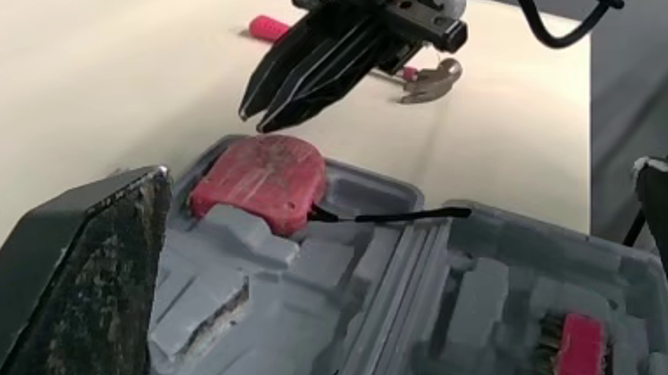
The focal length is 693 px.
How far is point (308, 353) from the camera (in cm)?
26.2
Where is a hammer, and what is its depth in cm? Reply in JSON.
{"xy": [430, 78], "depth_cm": 51.4}
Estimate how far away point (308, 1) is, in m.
0.360
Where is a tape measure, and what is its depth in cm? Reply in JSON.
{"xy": [256, 182], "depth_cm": 34.0}
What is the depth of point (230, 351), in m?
0.259
